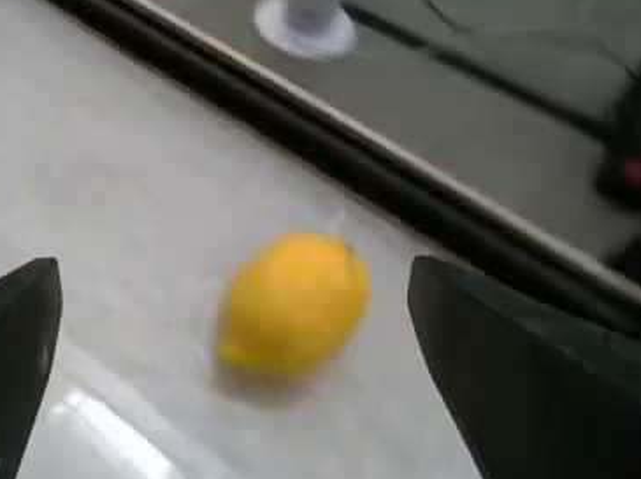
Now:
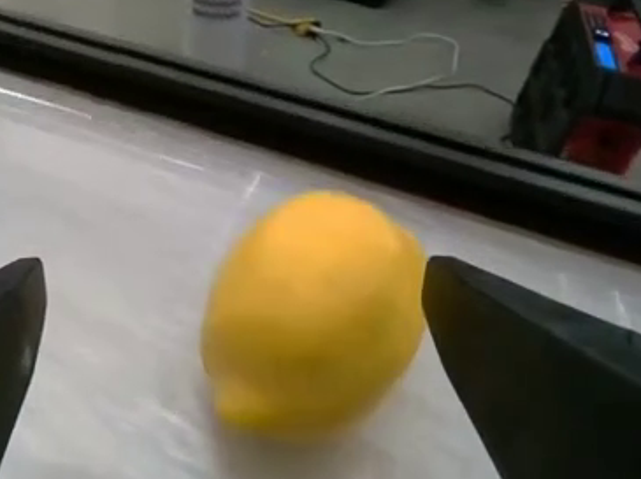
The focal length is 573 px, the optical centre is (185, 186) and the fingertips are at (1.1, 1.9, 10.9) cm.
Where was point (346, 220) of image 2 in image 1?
[320, 259]
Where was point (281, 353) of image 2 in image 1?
[262, 337]
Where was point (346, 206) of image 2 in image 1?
[328, 251]
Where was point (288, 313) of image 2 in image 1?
[270, 314]
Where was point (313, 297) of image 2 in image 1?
[286, 309]
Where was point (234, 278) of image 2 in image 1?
[245, 282]
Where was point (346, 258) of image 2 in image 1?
[312, 288]
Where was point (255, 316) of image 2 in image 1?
[251, 310]
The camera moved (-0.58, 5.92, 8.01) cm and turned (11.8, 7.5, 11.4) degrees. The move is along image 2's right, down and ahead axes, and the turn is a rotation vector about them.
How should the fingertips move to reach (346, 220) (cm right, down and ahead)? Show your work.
Match in image 1: (320, 259)
Lens distortion: small
Without the rotation = (320, 259) rotated by (-11.8, -7.5, -11.4) degrees = (271, 358)
Parallax in y = 358 − 220 = 138 px
Pixels from centre = 358 − 186 = 172 px
Depth = (focal length × move down − pixels from centre × move ahead) / parallax = (573 × 5.92 − 172 × 8.01) / 138 = (3392.16 − 1377.72) / 138 = 2014.44 / 138 = 14.6 cm
Right of the camera = (x − centre x) × depth / focal length = (346 − 185) × 14.6 / 573 = 4.1 cm
Down from the camera = (y − centre y) × depth / focal length = (220 − 186) × 14.6 / 573 = 0.9 cm
Offset = (right, down, depth) − fingertips = (4.1, 0.9, 14.6) − (1.1, 1.9, 10.9) = (3.0, -1.0, 3.7) cm
Between the fingers? no
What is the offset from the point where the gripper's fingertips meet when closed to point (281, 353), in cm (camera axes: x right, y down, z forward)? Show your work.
Match in image 1: (262, 337)
Lens distortion: small
Without the rotation = (262, 337) rotated by (-11.8, -7.5, -11.4) degrees = (232, 456)
Parallax in y = 456 − 353 = 103 px
Pixels from centre = 456 − 186 = 270 px
Depth = (focal length × move down − pixels from centre × move ahead) / parallax = (573 × 5.92 − 270 × 8.01) / 103 = (3392.16 − 2162.7) / 103 = 1229.46 / 103 = 11.9 cm
Right of the camera = (x − centre x) × depth / focal length = (281 − 185) × 11.9 / 573 = 2.0 cm
Down from the camera = (y − centre y) × depth / focal length = (353 − 186) × 11.9 / 573 = 3.5 cm
Offset = (right, down, depth) − fingertips = (2.0, 3.5, 11.9) − (1.1, 1.9, 10.9) = (0.9, 1.6, 1.0) cm
Between the fingers? no
